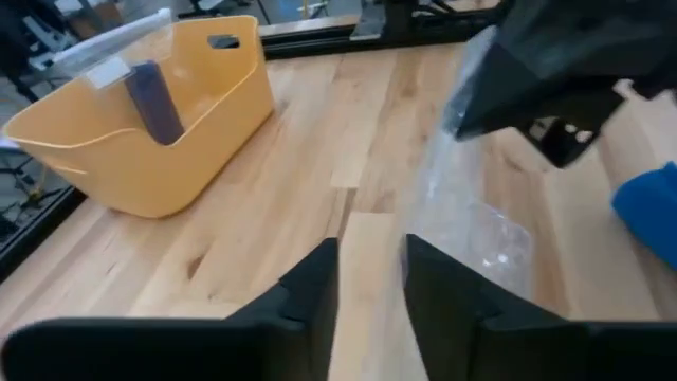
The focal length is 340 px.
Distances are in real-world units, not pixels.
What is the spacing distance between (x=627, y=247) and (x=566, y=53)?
0.642ft

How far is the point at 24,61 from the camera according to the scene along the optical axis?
2524 millimetres

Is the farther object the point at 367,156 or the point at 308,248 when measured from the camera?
the point at 367,156

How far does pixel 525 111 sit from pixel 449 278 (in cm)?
10.7

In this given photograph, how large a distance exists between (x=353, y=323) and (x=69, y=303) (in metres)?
0.276

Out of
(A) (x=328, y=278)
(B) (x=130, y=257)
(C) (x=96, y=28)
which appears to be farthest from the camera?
(C) (x=96, y=28)

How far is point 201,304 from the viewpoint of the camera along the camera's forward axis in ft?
0.956

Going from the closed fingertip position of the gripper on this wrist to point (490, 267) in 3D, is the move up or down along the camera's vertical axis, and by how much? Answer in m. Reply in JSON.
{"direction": "down", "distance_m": 0.037}

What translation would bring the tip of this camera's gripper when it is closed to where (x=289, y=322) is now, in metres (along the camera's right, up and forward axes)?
(-0.019, -0.002, -0.053)

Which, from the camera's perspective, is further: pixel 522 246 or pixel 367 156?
pixel 367 156

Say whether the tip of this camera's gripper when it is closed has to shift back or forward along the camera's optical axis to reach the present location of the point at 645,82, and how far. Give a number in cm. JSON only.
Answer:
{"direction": "forward", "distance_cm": 4.5}

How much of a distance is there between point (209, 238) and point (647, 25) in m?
0.347

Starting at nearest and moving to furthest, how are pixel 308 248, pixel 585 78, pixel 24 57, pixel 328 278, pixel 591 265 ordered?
pixel 328 278 < pixel 585 78 < pixel 591 265 < pixel 308 248 < pixel 24 57

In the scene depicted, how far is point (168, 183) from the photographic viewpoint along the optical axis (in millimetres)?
354

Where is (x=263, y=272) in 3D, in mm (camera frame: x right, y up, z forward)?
(-68, -70, 302)

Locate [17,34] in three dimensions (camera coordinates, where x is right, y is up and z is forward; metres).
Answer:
(-2.352, 1.157, 2.474)

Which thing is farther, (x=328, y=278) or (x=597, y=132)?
(x=597, y=132)

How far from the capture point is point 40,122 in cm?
37.4

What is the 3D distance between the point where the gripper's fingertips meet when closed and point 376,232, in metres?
0.202

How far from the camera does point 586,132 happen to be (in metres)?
0.198

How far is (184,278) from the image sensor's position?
0.315 metres

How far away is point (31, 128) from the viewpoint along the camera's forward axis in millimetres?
366

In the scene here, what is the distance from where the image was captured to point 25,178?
233.1 cm

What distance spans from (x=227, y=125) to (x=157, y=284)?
19.0 centimetres

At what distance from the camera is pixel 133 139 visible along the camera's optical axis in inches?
12.12

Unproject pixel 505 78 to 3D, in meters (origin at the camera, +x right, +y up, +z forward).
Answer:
(0.067, 0.047, 0.139)

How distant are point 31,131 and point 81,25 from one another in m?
4.226
